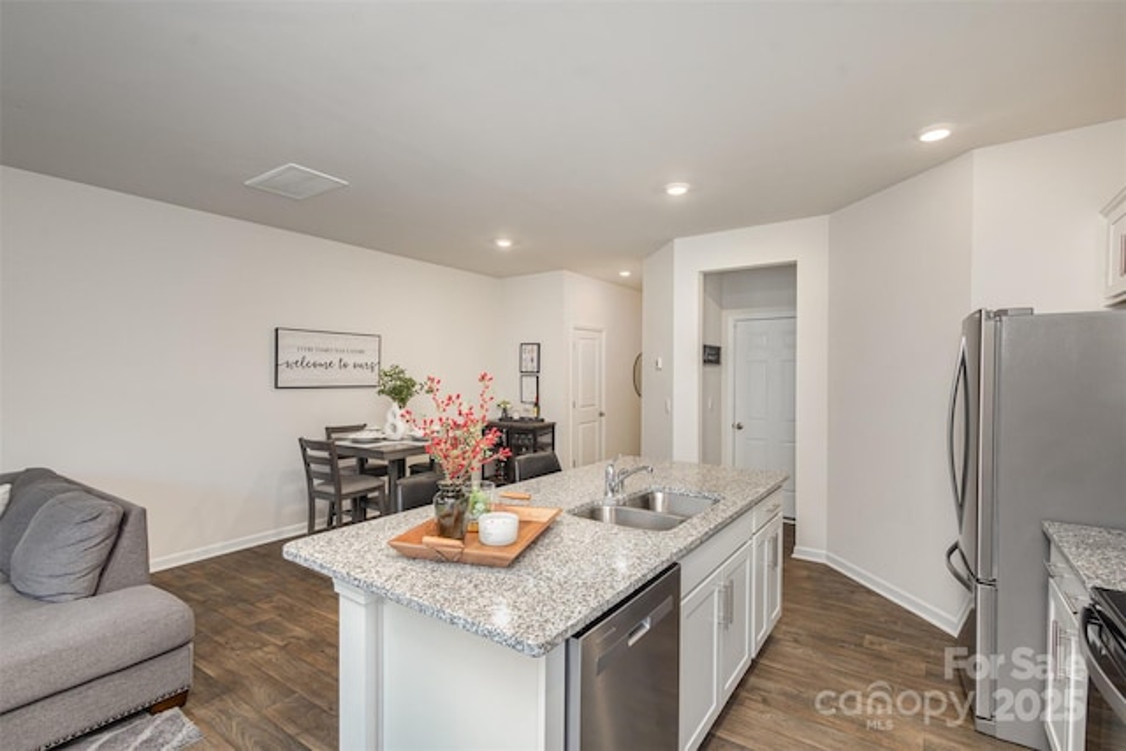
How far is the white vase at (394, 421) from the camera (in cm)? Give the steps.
Edges: (395, 402), (389, 439)
True span ~ 32.0 cm
Apparent span = sqrt((395 - 389)**2 + (439 - 402)**2) = 37 px
Focal length ~ 530 px
Distance = focal length * true span / apparent span = 530 * 32.0 / 37 = 458.4 cm
